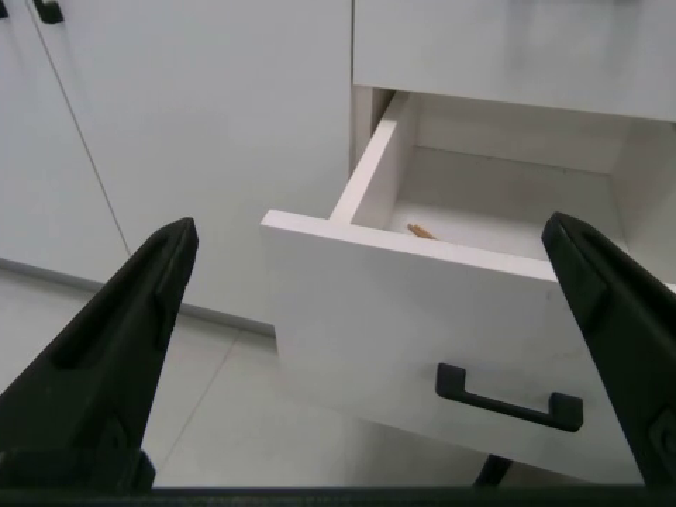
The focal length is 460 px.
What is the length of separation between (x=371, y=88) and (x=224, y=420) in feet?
1.77

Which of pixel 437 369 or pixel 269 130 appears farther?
pixel 269 130

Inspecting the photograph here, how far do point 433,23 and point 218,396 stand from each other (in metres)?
0.62

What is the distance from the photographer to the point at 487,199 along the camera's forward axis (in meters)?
0.60

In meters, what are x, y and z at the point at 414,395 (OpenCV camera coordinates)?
(0.063, 0.117, 0.379)

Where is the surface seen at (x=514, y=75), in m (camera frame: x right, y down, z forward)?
(0.164, -0.165, 0.428)

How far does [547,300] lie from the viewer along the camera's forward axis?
0.931 feet

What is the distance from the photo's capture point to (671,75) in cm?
39.5

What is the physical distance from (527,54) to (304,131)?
0.778 ft

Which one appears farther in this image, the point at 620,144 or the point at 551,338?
the point at 620,144

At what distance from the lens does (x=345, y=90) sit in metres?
0.48

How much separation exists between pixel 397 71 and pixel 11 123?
1.773ft

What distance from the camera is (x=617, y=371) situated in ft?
0.32

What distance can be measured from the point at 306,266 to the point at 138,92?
1.220 ft

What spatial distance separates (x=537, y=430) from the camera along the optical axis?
36.3cm

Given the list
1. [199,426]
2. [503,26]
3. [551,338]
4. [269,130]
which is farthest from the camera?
[199,426]

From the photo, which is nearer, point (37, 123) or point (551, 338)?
point (551, 338)

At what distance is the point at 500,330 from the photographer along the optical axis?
30.9cm

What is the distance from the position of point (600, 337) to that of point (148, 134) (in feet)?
1.93

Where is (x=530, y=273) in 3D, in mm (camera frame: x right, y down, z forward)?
(116, 13, 277)

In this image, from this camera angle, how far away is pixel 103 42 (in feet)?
1.72

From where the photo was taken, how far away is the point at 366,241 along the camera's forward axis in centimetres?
29.7

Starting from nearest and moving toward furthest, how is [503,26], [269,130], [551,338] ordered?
1. [551,338]
2. [503,26]
3. [269,130]
